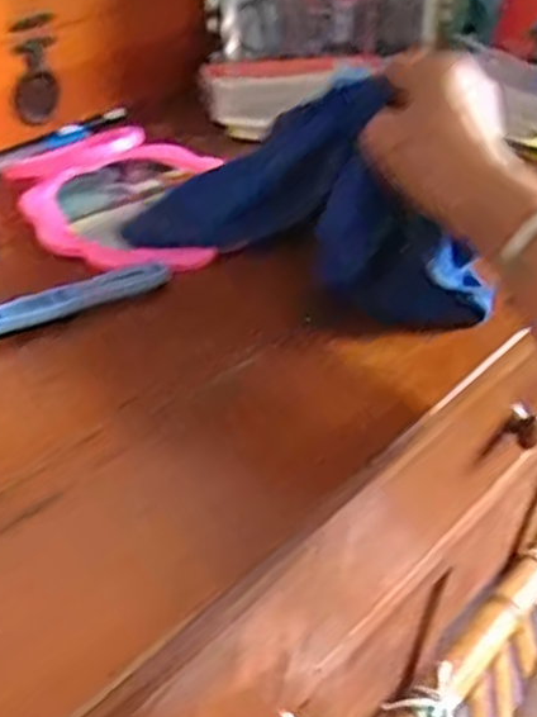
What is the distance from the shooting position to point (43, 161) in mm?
602

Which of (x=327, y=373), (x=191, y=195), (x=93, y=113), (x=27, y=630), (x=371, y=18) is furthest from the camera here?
(x=371, y=18)

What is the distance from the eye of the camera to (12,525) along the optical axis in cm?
38.4

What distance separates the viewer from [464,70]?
1.600ft

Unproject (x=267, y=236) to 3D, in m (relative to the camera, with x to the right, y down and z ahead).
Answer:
(-0.001, -0.073, 0.546)

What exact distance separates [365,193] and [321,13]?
0.908 feet

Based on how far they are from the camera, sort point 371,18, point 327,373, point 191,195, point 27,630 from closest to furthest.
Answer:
point 27,630 < point 327,373 < point 191,195 < point 371,18

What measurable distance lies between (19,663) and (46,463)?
102 millimetres

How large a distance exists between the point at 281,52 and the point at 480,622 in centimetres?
58.0

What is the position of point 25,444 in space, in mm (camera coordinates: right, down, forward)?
(-117, 41, 421)

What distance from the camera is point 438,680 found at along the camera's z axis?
81.7cm

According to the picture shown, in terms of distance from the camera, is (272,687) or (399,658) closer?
(272,687)

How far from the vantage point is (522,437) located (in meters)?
0.649

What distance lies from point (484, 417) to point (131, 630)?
36.1 cm

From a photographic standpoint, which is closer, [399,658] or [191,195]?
[191,195]

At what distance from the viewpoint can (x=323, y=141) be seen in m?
0.523

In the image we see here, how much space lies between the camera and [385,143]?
0.509 metres

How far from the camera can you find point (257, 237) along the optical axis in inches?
21.54

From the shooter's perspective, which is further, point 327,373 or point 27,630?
point 327,373

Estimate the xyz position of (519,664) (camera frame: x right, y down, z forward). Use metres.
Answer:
(0.279, 0.339, 0.964)

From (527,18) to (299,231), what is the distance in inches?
13.40

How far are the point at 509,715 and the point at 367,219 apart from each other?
0.692 m

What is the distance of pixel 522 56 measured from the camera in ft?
2.520
